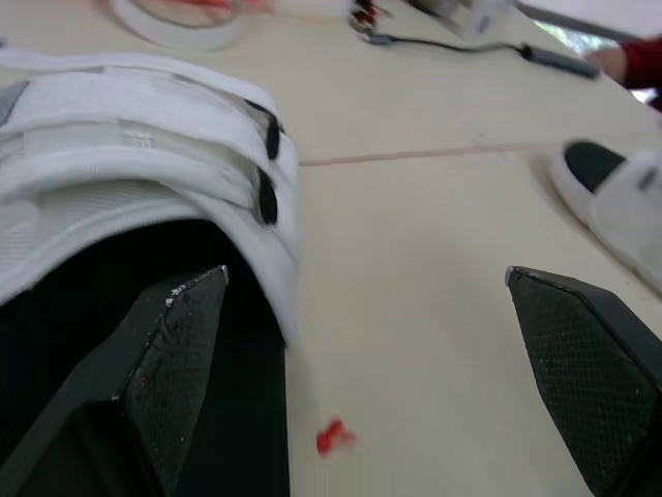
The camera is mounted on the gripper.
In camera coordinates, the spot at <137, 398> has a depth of 5.8 cm.
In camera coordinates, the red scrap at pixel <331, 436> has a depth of 13.8 cm.
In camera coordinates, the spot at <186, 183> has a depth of 11.7 cm.
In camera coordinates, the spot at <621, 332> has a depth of 6.5 cm.
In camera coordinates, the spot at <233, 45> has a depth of 29.4 cm.
